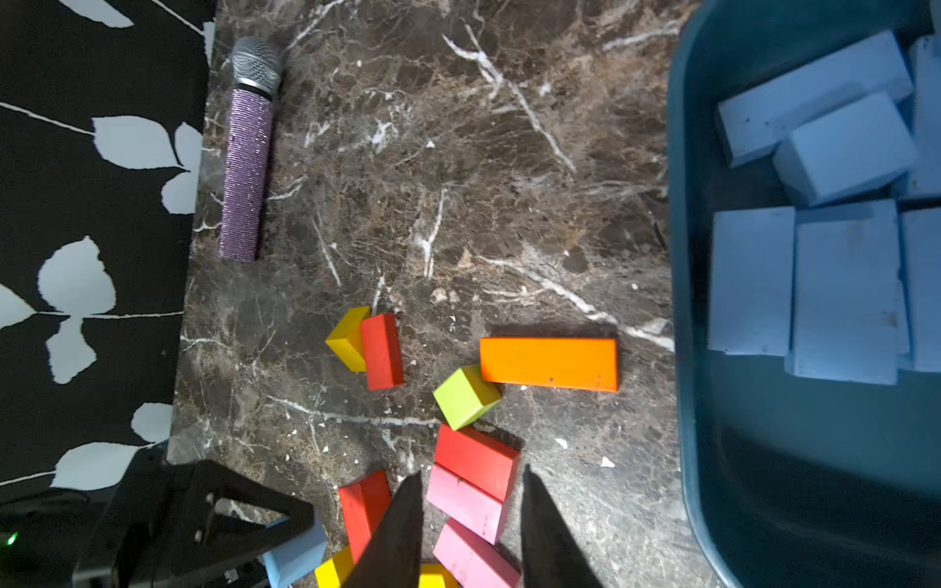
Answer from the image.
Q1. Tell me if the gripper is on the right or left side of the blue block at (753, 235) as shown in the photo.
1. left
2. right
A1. 1.

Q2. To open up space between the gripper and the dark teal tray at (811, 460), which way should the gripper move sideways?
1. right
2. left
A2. 2.

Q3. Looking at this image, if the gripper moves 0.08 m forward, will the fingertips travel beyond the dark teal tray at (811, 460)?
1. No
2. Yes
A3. 2.

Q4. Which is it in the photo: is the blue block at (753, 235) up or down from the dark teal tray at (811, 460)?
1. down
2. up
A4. 2.

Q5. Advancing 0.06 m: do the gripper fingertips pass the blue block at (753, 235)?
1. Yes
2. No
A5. 2.

